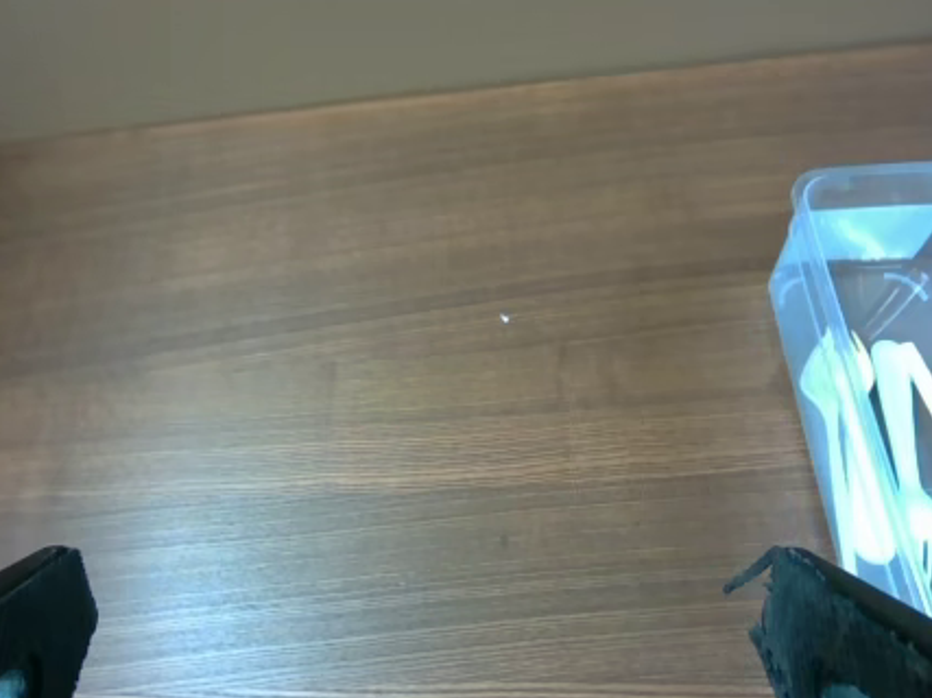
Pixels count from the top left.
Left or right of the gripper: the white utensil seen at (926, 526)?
Right

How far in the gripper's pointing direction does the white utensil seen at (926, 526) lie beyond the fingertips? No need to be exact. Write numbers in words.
Ten inches

